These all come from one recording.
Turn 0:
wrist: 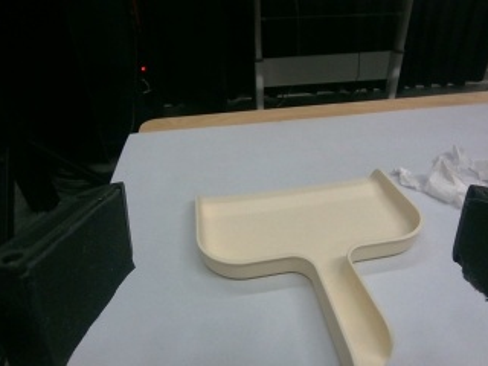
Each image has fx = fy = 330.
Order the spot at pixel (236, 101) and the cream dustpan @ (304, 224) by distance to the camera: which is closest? cream dustpan @ (304, 224)
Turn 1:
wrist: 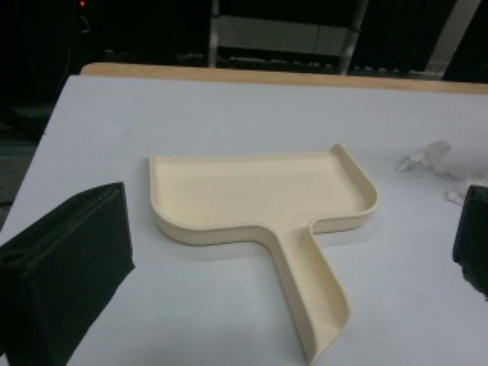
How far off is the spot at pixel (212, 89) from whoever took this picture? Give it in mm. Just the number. 411
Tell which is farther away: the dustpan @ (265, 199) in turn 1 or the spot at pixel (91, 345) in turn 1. dustpan @ (265, 199) in turn 1
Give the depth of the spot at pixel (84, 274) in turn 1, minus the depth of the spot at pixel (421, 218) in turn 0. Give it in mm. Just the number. -175
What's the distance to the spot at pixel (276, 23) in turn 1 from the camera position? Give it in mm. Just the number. 1675
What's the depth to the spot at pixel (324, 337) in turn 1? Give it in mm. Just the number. 178
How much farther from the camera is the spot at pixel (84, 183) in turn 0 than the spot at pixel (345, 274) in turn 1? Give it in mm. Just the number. 1225
